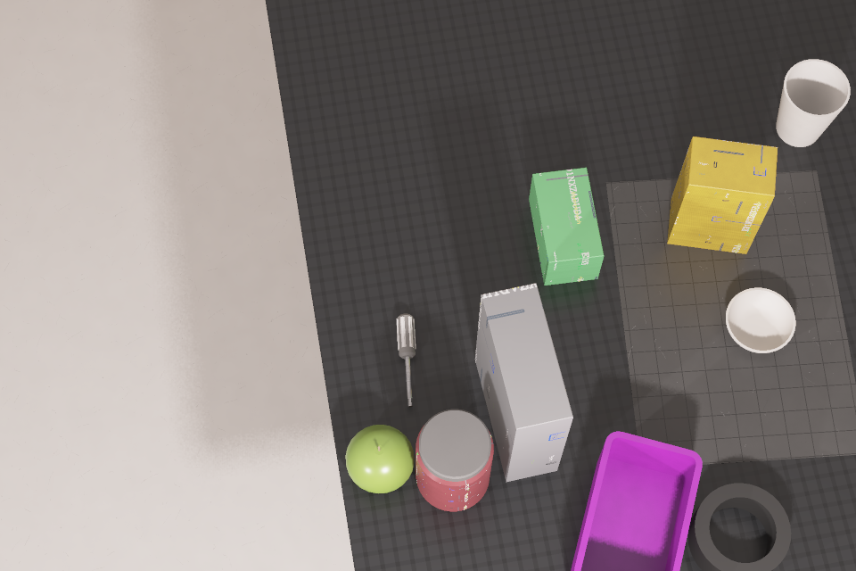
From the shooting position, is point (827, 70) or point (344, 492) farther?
point (827, 70)

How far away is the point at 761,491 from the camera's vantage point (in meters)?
1.747

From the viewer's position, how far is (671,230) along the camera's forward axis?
6.170ft

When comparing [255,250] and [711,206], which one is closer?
[711,206]

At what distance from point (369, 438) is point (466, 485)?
0.135 metres

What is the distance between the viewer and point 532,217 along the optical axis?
1924 mm

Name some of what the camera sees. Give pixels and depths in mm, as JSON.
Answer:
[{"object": "box", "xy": [522, 382], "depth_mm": 1625}, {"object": "screwdriver", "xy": [407, 347], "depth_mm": 1842}]

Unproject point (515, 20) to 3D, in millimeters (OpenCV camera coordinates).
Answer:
(118, -355, 2043)

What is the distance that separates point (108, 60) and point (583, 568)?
1771 millimetres

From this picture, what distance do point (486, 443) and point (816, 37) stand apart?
769 mm

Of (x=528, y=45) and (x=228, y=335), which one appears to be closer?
(x=528, y=45)

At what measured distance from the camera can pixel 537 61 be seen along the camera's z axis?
2019 mm

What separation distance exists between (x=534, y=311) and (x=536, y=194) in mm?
252

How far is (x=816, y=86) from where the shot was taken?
1.942 meters

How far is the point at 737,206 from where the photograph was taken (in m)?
1.795

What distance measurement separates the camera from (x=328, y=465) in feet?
9.140

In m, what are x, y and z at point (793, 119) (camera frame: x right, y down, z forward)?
(0.456, -0.208, 1.905)

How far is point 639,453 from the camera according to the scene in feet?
5.777
